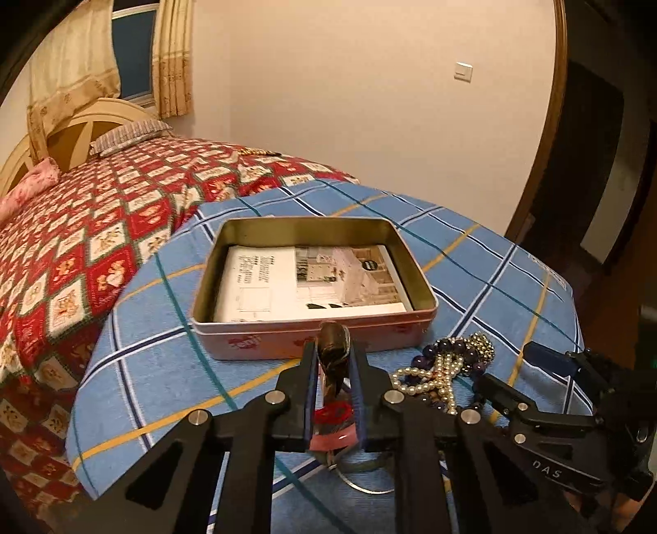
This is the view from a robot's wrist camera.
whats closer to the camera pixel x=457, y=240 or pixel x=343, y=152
Should be pixel x=457, y=240.

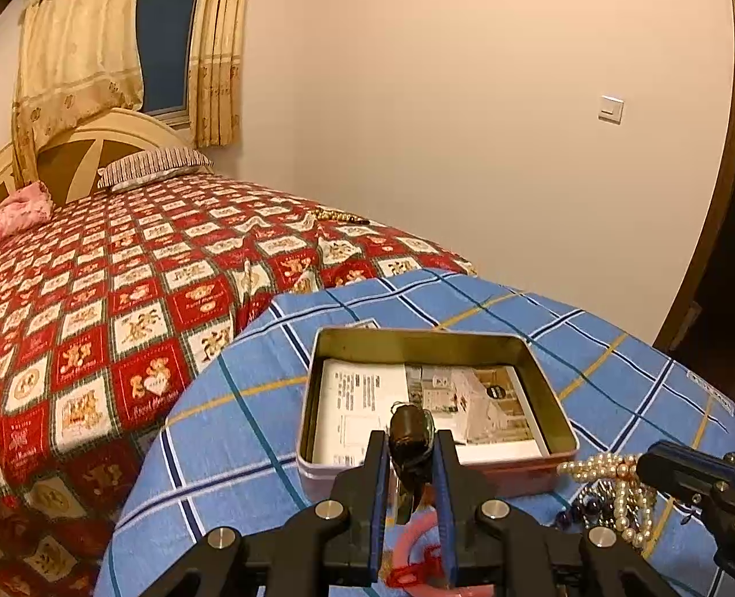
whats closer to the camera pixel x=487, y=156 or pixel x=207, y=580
Should be pixel x=207, y=580.

